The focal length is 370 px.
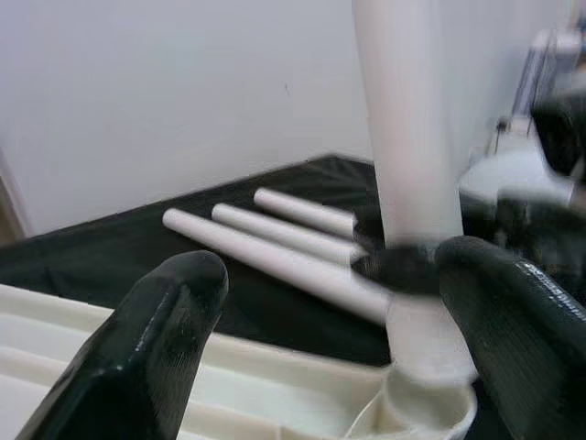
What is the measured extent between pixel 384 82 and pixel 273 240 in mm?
299

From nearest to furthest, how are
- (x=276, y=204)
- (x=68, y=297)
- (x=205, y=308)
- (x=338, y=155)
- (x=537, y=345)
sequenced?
(x=537, y=345)
(x=205, y=308)
(x=68, y=297)
(x=276, y=204)
(x=338, y=155)

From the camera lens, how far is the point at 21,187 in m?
0.52

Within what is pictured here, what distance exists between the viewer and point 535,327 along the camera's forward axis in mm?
64

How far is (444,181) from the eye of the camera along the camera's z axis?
0.15 m

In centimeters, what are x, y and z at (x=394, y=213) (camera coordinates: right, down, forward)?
(4.3, -0.3, 16.2)

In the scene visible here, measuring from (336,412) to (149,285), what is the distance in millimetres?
210

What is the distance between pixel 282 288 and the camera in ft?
1.25

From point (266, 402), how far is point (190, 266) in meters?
0.20

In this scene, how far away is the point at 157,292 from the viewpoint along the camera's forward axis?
0.234 feet

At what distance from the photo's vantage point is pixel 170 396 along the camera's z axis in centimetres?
6.8

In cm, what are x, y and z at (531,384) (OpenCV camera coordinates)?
(4.2, 2.9, 6.6)

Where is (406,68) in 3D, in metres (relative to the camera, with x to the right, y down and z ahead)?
(0.043, -0.059, 0.145)

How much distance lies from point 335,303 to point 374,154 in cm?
19.7

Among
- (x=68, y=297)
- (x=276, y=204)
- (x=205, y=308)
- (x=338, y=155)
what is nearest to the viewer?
(x=205, y=308)

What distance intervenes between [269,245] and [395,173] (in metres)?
0.25

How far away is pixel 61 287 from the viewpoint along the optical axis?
1.251 ft

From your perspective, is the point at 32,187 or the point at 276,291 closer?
the point at 276,291

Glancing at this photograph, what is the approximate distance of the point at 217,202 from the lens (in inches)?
22.10

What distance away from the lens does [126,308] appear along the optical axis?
0.07 meters

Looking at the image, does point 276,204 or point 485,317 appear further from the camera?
point 276,204

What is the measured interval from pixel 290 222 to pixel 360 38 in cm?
36.0

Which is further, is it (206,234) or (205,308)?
(206,234)
